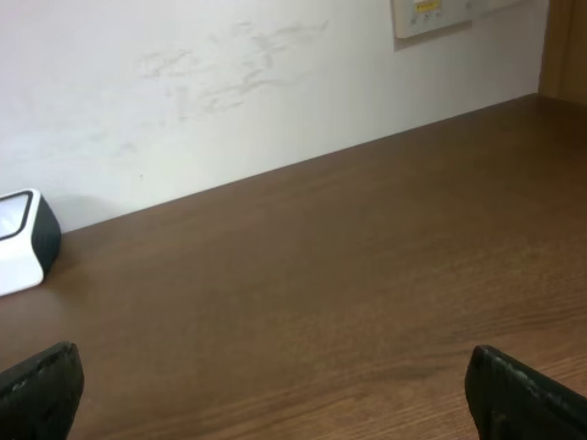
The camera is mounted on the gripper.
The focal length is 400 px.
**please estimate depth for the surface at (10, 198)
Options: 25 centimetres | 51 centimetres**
51 centimetres

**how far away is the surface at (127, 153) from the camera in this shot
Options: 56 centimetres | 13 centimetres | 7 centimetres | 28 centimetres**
56 centimetres

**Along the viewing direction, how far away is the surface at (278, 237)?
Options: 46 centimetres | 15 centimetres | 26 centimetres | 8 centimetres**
46 centimetres

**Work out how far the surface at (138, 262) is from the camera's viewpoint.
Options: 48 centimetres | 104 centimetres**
48 centimetres

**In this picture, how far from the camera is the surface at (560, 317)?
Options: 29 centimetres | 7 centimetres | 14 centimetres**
29 centimetres

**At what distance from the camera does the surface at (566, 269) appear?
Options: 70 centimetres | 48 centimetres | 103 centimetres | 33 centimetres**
33 centimetres

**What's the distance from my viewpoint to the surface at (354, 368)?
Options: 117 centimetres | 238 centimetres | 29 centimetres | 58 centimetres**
29 centimetres

